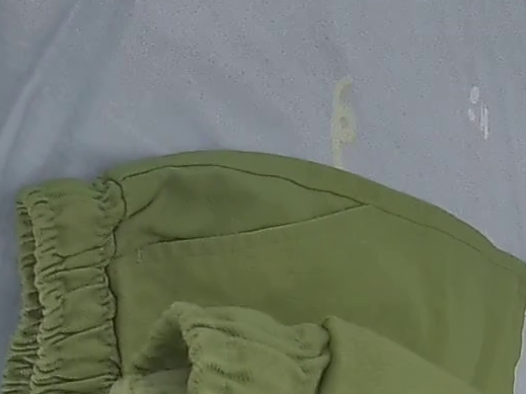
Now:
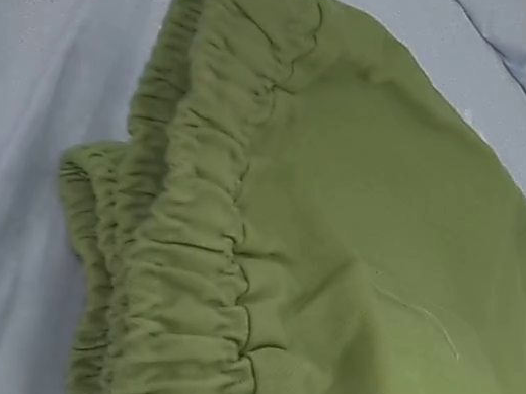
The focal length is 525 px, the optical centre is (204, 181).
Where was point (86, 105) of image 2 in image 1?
[45, 141]
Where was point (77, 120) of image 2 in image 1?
[35, 155]
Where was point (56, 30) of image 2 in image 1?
[26, 66]
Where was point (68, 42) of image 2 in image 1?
[36, 76]
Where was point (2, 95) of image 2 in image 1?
out of view
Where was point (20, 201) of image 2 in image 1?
out of view
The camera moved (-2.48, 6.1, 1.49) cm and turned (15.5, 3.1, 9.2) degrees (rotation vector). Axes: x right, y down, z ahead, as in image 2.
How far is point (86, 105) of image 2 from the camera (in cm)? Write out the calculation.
Match in image 1: (45, 141)
Lens distortion: small
Corrected for the turn = (45, 141) rotated by (-15.5, -3.1, -9.2) degrees = (16, 314)
Parallax in y = 314 − 105 = 209 px
Pixels from centre = 314 − 181 = 133 px
Depth = (focal length × move down − pixels from centre × move ahead) / parallax = (525 × 6.1 − 133 × 1.49) / 209 = (3202.5 − 198.17) / 209 = 3004.33 / 209 = 14.4 cm
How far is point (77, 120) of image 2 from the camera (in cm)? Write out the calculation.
Match in image 1: (35, 155)
Lens distortion: small
Corrected for the turn = (35, 155) rotated by (-15.5, -3.1, -9.2) degrees = (7, 331)
Parallax in y = 331 − 120 = 211 px
Pixels from centre = 331 − 181 = 150 px
Depth = (focal length × move down − pixels from centre × move ahead) / parallax = (525 × 6.1 − 150 × 1.49) / 211 = (3202.5 − 223.5) / 211 = 2979 / 211 = 14.1 cm
